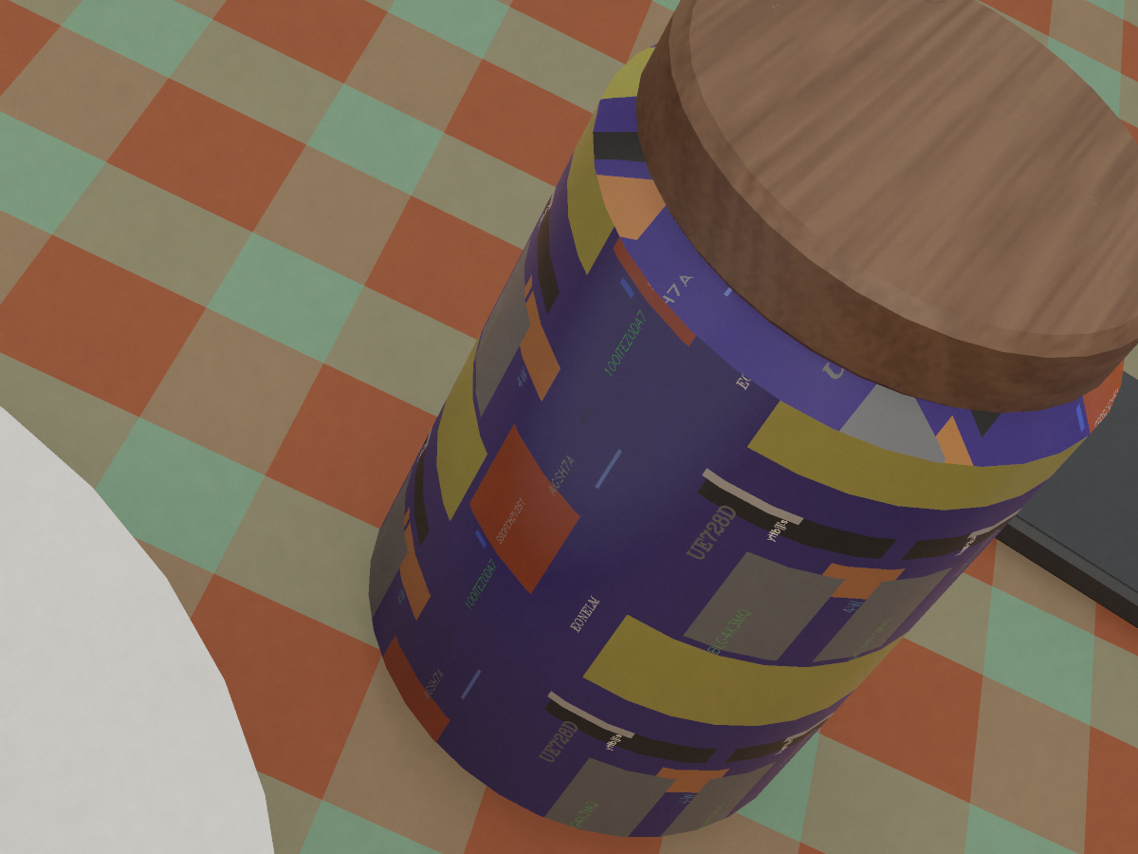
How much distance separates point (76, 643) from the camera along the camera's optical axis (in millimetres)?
280

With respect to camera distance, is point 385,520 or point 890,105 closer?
point 890,105

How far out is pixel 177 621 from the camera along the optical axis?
281 millimetres

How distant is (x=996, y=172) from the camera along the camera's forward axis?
0.25 meters

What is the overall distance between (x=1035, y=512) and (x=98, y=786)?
0.710 ft

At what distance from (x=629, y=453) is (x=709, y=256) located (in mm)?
32

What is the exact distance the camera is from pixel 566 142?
433 mm

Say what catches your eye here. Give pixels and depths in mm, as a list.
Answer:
- jar (755, 399): 235 mm

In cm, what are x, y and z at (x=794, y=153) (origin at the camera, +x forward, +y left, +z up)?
(23.3, -2.8, 3.5)

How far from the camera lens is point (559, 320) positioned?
257 millimetres

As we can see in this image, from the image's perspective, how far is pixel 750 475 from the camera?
0.24 m

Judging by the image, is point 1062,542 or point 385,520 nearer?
point 385,520

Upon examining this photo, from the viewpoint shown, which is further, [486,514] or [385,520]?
[385,520]

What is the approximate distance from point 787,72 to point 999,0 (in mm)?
339

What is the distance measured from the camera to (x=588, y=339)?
0.823ft

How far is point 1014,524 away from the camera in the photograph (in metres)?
0.40

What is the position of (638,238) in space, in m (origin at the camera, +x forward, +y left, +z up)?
(0.241, -0.009, 0.025)

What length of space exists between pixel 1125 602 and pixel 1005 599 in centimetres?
2.7
